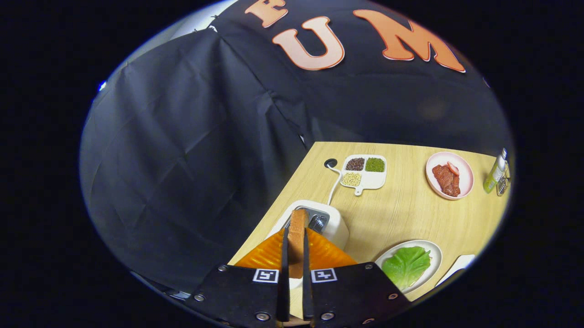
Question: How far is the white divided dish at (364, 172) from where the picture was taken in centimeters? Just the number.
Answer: 47.3

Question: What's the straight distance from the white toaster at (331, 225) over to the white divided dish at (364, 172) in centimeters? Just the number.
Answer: 31.0

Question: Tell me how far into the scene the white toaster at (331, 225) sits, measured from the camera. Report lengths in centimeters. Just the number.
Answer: 23.4

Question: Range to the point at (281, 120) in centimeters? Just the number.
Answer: 93.9

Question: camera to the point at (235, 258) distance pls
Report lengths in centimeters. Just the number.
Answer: 43.7

